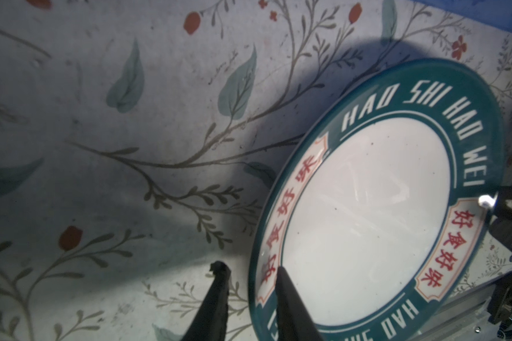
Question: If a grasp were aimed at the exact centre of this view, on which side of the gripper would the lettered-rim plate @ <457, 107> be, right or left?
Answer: Right.

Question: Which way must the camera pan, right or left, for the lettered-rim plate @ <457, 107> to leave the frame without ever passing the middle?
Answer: Left.

